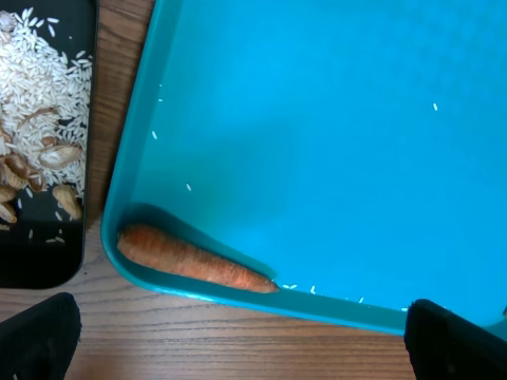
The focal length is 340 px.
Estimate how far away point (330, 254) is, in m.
0.28
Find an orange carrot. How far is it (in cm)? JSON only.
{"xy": [195, 259], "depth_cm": 24.0}
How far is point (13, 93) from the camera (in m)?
0.20
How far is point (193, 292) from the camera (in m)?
0.26
